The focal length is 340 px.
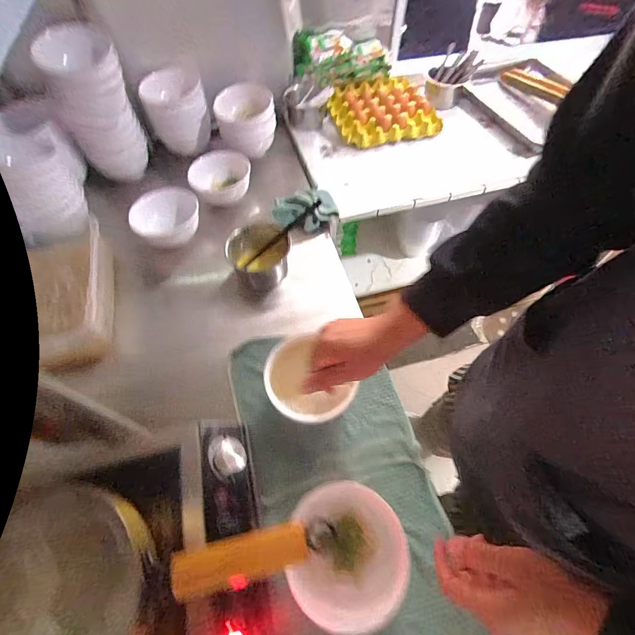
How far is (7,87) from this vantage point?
801 millimetres

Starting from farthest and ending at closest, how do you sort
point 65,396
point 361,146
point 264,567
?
point 361,146 → point 65,396 → point 264,567

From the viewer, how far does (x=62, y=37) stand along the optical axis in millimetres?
720

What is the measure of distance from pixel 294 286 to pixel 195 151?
565 millimetres

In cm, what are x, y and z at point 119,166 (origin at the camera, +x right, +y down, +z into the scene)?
(-52.5, -40.2, 89.4)

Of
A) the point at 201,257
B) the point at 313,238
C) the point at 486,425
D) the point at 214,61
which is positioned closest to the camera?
the point at 486,425

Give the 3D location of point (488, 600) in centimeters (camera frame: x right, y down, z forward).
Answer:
(15.8, 26.2, 31.2)

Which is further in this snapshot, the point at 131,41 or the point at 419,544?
the point at 131,41

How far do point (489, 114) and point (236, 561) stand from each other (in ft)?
4.226

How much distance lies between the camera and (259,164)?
38.06 inches

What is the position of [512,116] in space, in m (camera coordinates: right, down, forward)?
(0.740, -0.764, 1.279)

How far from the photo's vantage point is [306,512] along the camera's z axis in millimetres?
452

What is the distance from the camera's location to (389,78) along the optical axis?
1.116 m

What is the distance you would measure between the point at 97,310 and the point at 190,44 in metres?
0.935

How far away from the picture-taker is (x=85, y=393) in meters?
0.649

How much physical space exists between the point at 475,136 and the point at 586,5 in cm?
130.4

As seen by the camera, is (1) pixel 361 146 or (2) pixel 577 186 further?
(1) pixel 361 146

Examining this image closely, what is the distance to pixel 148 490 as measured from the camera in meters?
0.434

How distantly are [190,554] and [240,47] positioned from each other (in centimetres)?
136.7

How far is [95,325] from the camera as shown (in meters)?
0.678

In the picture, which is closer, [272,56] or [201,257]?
[201,257]

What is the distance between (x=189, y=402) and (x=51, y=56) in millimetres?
817

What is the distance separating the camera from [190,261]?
87.4 cm
